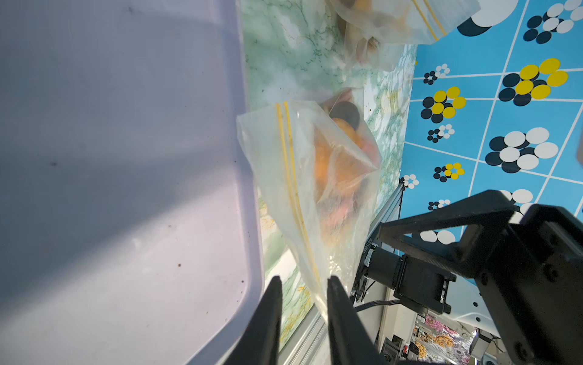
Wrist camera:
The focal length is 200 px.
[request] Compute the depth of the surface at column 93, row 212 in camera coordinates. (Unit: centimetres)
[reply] 8.6
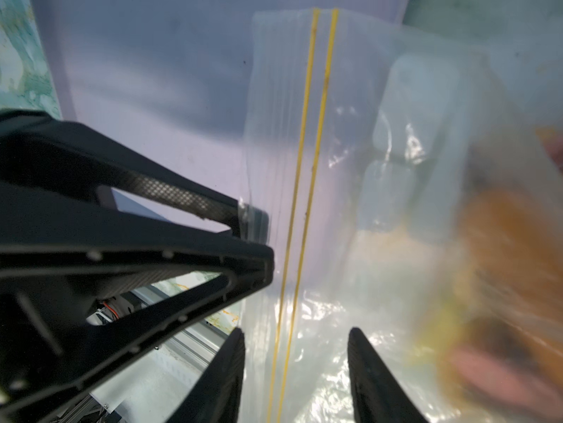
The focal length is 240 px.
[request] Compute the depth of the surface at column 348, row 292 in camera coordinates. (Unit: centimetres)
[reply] 15.4
